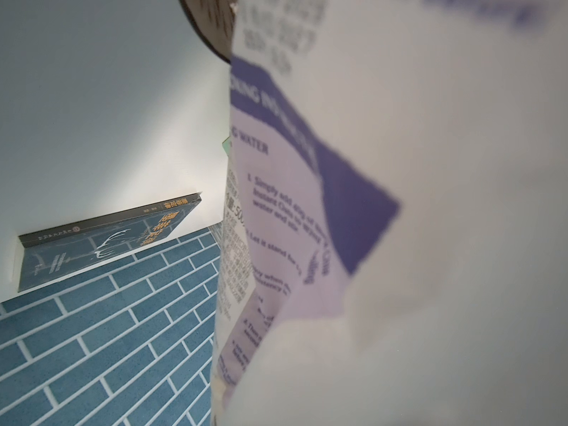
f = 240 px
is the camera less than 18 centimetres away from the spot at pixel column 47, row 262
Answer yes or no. no
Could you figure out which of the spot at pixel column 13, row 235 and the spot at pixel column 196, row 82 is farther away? the spot at pixel column 13, row 235
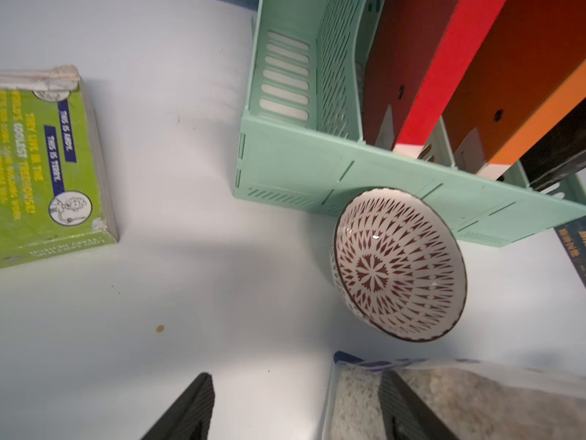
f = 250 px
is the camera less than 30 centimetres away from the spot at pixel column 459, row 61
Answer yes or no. yes
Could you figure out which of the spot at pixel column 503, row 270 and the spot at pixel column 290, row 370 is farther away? the spot at pixel column 503, row 270
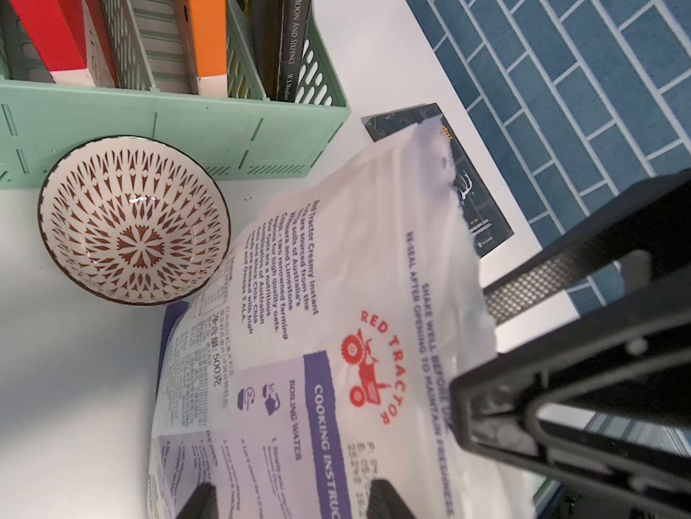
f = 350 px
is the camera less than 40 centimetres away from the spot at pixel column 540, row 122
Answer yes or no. no
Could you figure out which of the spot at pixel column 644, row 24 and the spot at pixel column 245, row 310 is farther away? the spot at pixel column 644, row 24
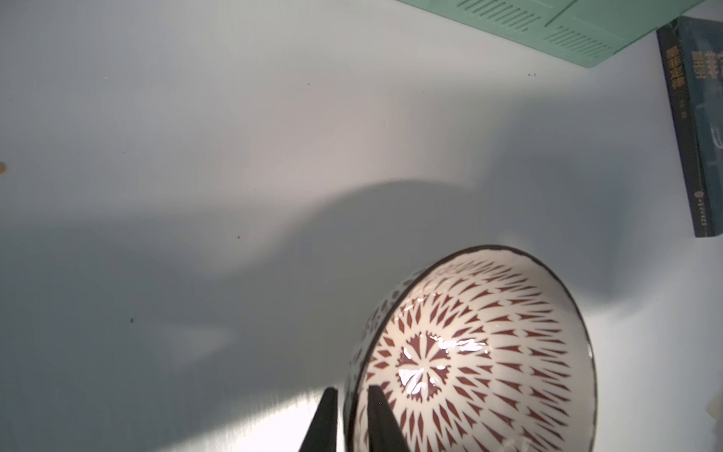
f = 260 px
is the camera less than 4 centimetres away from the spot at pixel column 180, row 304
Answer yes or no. no
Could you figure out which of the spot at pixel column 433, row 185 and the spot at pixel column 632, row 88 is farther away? the spot at pixel column 632, row 88
